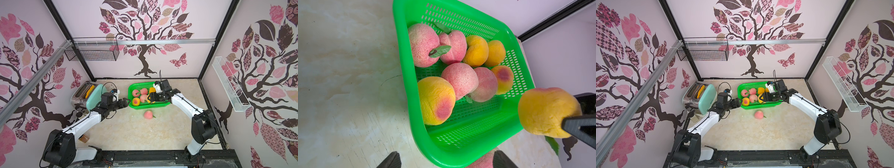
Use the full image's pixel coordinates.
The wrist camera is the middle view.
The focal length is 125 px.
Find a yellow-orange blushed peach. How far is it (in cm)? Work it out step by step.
Location: (541, 112)
Opposite edges: (545, 135), (553, 87)
Span in pixels = √((553 - 545)² + (135 - 87)²) = 49 px
True span ≈ 6.8 cm
Depth = focal length · true span / span in pixels = 125 · 6.8 / 49 = 17.3 cm
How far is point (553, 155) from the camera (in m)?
0.535
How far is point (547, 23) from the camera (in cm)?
64.4
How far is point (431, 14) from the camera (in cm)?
23.4
